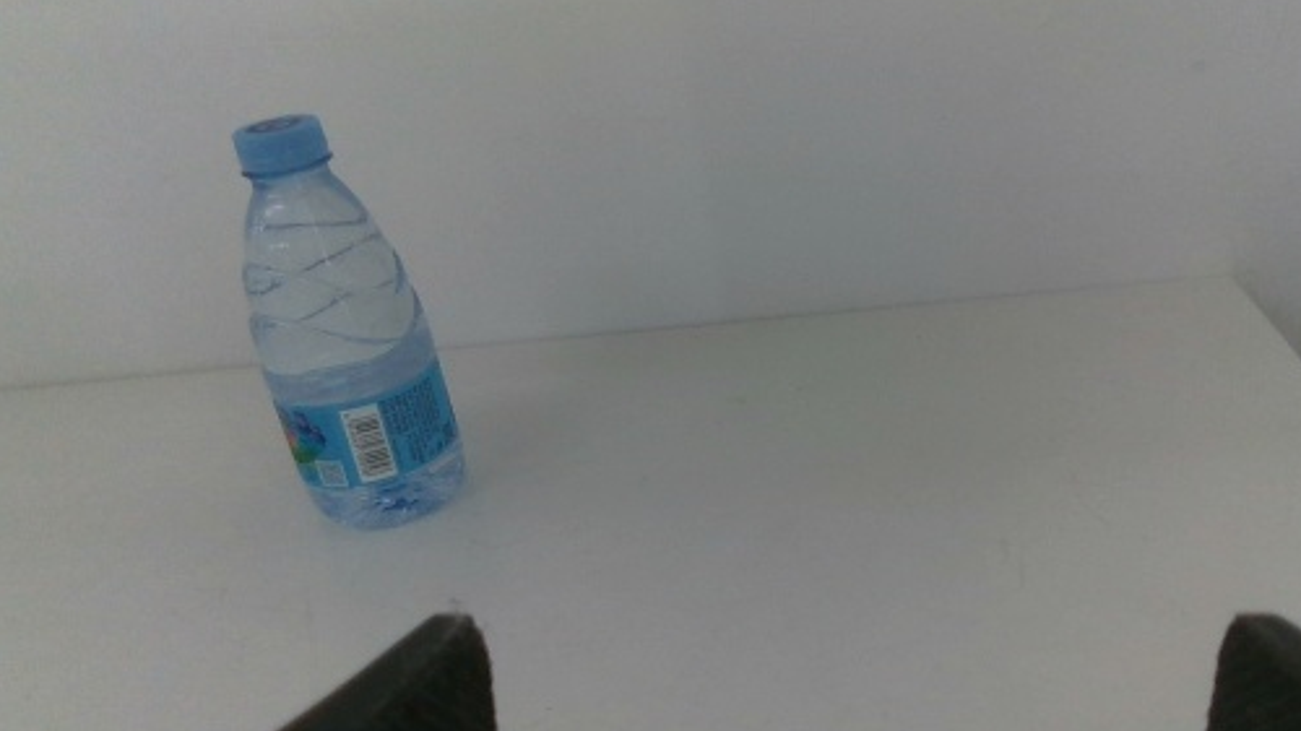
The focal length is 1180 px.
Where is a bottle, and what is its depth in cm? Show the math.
Position in the image: (339, 329)
Edge pixels: (269, 120), (403, 520)
Size in pixels = sqrt((403 - 269)^2 + (520 - 120)^2) = 422 px
Real size ≈ 16.8 cm
Distance = focal length * real size / size in pixels = 1180 * 16.8 / 422 = 47.0 cm
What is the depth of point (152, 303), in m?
0.66
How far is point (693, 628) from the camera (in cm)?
41.8
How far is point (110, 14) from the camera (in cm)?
58.6
